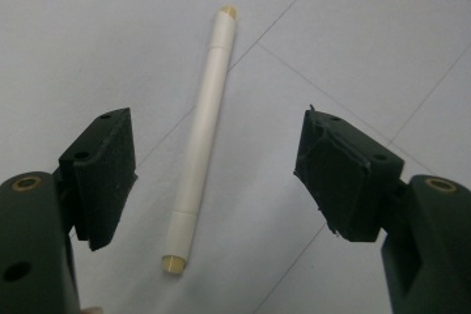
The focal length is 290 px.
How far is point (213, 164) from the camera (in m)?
0.153
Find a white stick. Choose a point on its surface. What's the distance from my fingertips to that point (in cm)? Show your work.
Where the fingertips would meet: at (210, 144), depth ≈ 10.8 cm
White stick: at (202, 140), depth ≈ 14.7 cm
Forward = object depth - fingertip depth = 14.7 - 10.8 = 3.9 cm
Right of the fingertips ≈ -0.2 cm
Down from the fingertips ≈ -0.4 cm
Total distance = √(forward² + right² + down²) = √(3.9² + (-0.2)² + (-0.4)²) = 3.9 cm
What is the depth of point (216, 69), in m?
0.153
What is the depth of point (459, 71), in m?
0.154
